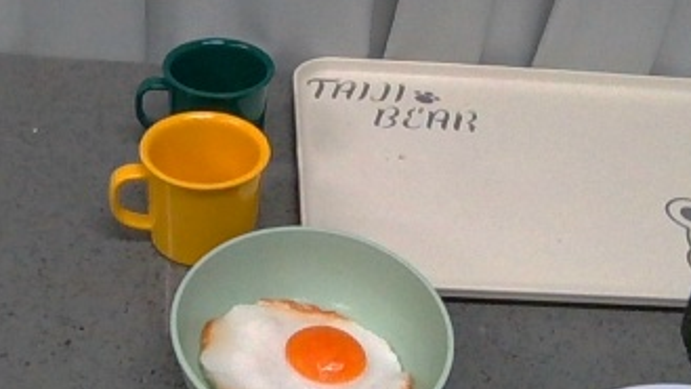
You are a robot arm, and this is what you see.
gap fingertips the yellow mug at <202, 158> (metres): 0.43
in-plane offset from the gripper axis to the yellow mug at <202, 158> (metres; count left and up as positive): 0.04, -0.21
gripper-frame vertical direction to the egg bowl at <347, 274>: down
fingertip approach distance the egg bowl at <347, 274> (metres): 0.28
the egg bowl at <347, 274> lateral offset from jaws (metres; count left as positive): -0.04
